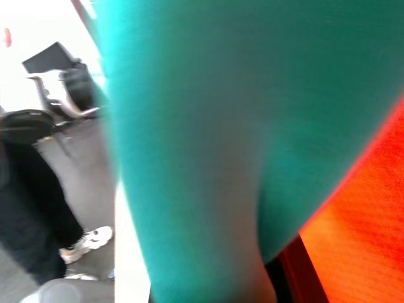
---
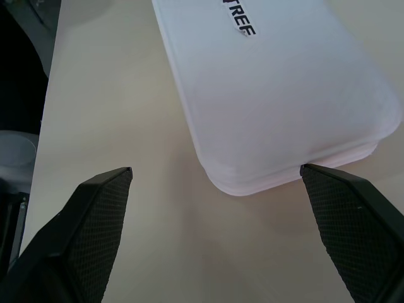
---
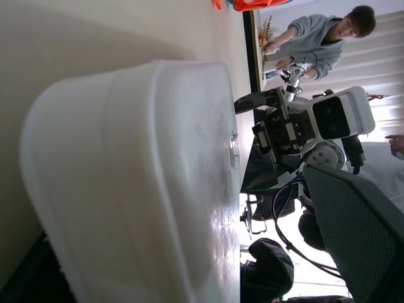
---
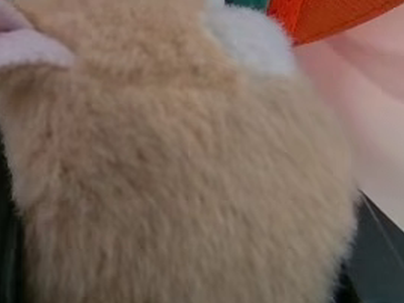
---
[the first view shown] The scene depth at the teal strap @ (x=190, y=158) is 6 centimeters.
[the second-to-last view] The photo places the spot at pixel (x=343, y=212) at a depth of 8 centimeters.
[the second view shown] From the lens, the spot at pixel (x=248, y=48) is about 12 centimeters away.
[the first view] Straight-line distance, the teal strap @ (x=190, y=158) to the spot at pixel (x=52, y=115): 31 centimeters.
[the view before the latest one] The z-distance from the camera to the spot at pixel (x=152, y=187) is 5 centimeters.
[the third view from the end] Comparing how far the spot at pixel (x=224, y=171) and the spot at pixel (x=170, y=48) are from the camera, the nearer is the spot at pixel (x=224, y=171).
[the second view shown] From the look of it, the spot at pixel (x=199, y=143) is 11 centimeters from the camera.
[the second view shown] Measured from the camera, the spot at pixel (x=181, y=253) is 11 centimeters away.
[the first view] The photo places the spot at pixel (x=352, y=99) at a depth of 6 centimeters.
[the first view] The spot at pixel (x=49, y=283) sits 40 centimeters from the camera.
